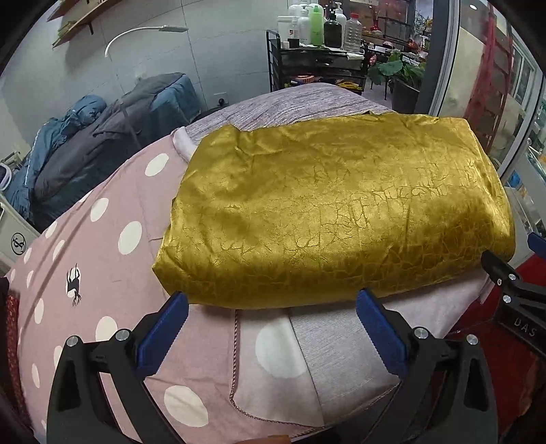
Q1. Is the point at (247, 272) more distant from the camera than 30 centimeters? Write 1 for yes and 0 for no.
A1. 0

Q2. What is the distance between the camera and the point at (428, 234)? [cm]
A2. About 16.3 centimeters

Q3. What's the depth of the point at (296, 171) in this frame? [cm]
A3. About 21.7 centimeters

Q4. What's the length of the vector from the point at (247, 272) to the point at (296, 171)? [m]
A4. About 0.117 meters

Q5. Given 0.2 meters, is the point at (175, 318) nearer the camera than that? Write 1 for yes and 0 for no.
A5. 1

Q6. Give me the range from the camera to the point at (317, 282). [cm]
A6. About 17.4 centimeters

